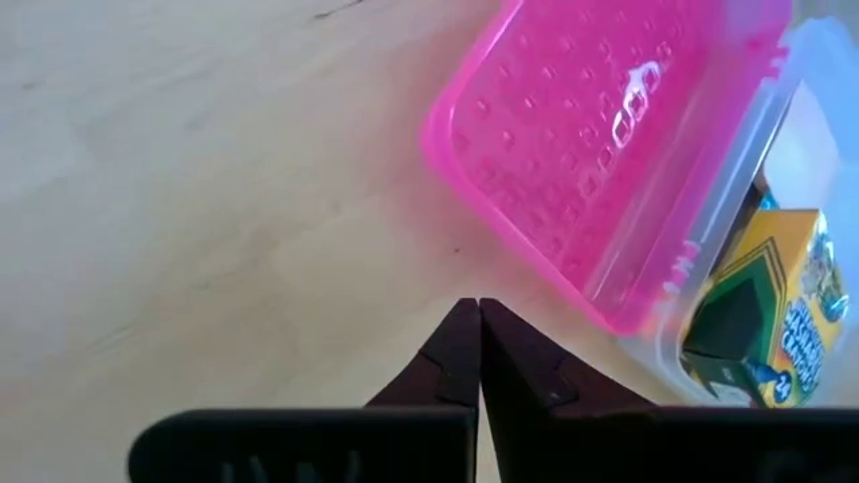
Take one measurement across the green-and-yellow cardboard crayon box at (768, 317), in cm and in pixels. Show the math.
True span ≈ 10.0 cm
Opposite edges: (735, 391), (819, 209)
Span in the image = √((819 − 735)² + (391 − 209)²) = 200 px
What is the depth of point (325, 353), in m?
0.160
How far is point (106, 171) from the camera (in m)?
0.130
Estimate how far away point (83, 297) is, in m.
0.128
